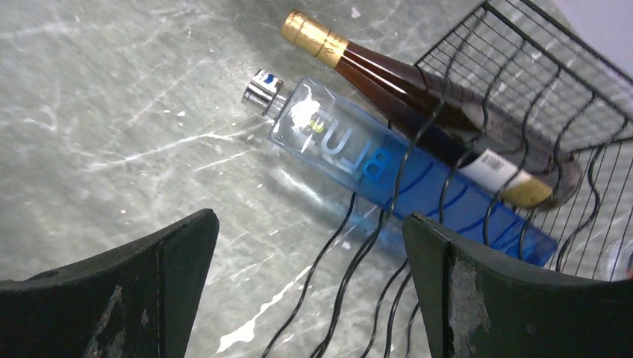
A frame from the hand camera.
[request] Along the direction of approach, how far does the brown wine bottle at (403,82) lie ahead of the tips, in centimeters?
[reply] 17.9 cm
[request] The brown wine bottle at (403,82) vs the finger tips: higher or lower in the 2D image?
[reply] higher
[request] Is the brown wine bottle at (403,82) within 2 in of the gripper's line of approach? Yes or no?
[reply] no
